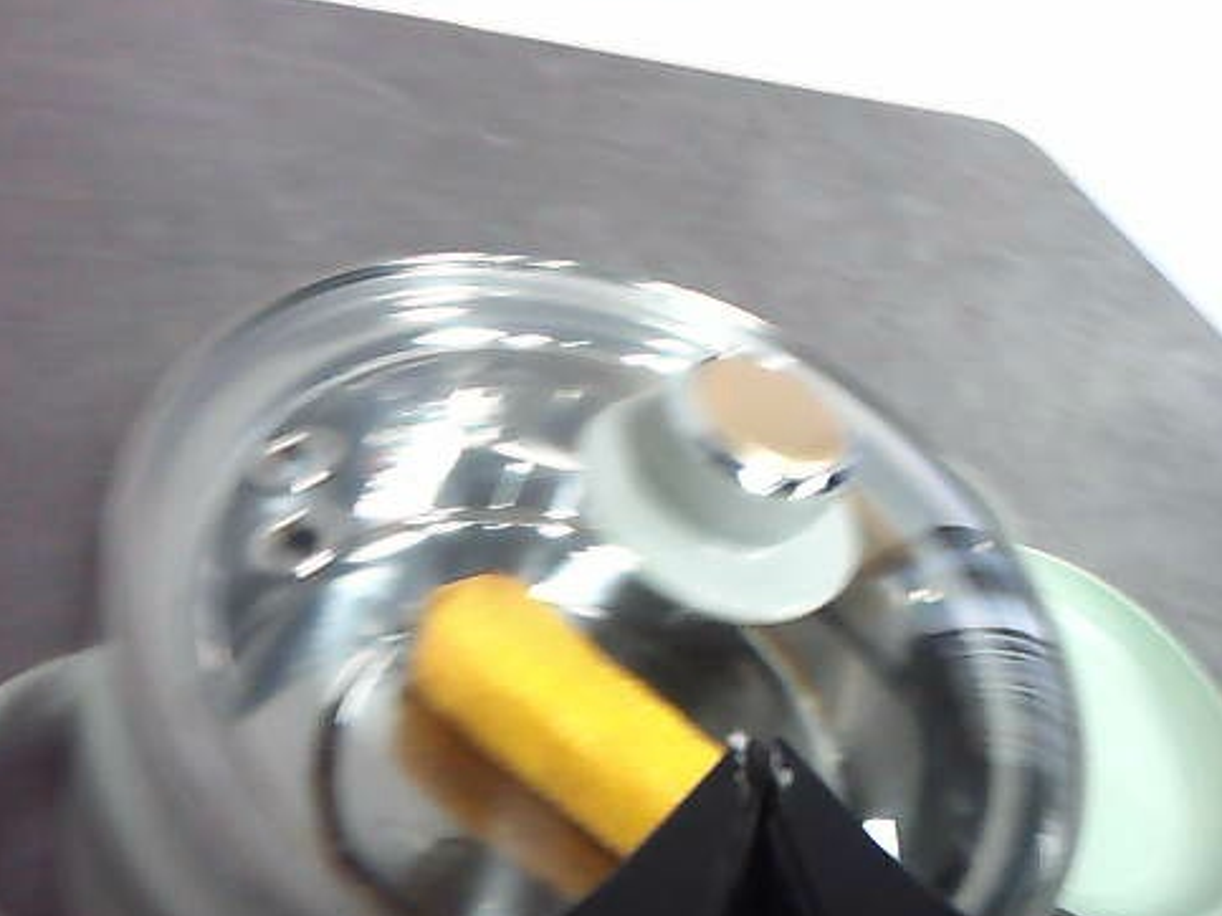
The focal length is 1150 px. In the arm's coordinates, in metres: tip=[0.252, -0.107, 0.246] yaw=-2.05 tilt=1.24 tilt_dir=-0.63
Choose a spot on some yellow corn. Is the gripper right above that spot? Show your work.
Yellow corn: at (560, 707)
Where the gripper would land: below the picture
Error right in the picture ≈ -0.004 m
Error up in the picture ≈ 0.111 m
Picture right, in the arm's axes = (cos(yaw), sin(yaw)) = (cos(-2.05), sin(-2.05)) = (-0.461, -0.887)
Picture up, in the arm's axes = (-sin(yaw), cos(yaw)) = (0.887, -0.461)
Move = error right · picture right + error up · picture up = -0.004 · (-0.461, -0.887) + 0.111 · (0.887, -0.461) = (0.100, -0.048) m
Target = tip + move = (0.252, -0.107) + (0.100, -0.048) = (0.352, -0.155) m
Distance to move = √(0.100² + (-0.048)²) = 0.111 m
Lined up (within 0.02 m)? 0.111 ≥ 0.02, so no
